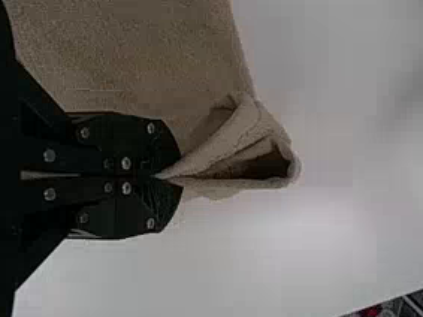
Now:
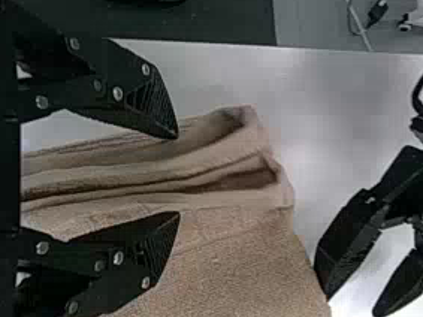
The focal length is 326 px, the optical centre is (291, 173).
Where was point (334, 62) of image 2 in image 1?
out of view
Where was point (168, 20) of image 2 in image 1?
out of view
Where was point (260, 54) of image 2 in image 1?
out of view
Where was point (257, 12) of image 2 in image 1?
out of view
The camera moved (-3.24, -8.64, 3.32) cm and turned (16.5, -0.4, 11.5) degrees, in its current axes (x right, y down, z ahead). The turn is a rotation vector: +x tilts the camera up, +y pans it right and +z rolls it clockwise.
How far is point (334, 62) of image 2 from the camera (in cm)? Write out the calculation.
Same point in image 1: out of view, so can't triangulate
Depth by eye ~ 32.0 cm
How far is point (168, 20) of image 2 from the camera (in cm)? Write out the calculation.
Same point in image 1: out of view, so can't triangulate
Depth by eye ~ 66.7 cm
